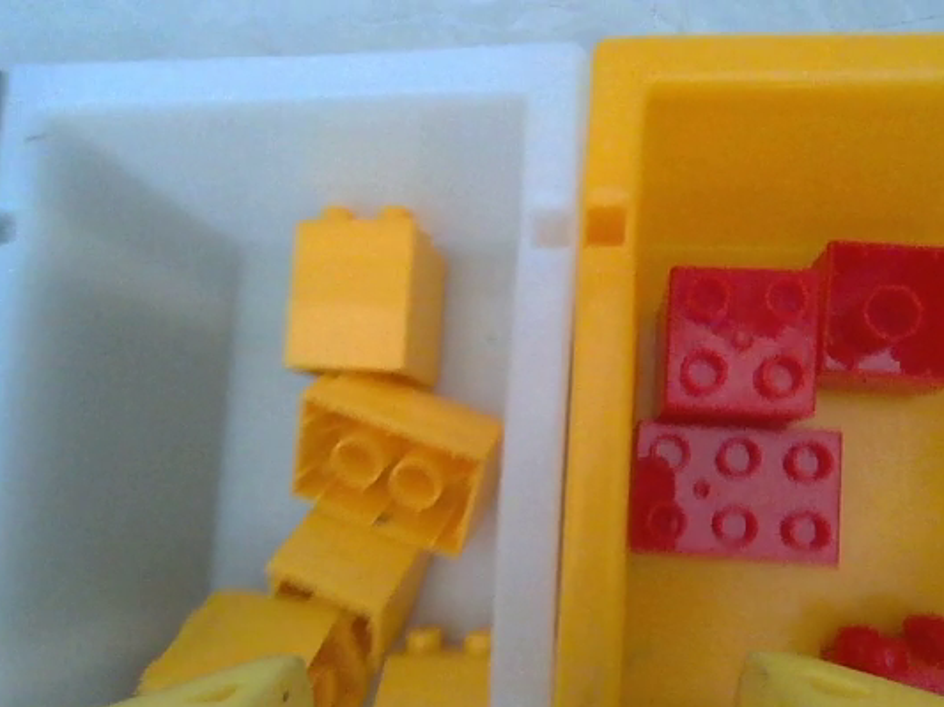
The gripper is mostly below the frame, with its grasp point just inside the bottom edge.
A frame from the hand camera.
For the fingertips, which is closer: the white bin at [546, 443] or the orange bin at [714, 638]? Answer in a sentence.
The white bin sits closer.
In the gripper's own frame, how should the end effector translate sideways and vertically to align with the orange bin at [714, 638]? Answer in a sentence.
It's 5.2 cm to the right and 5.8 cm down.
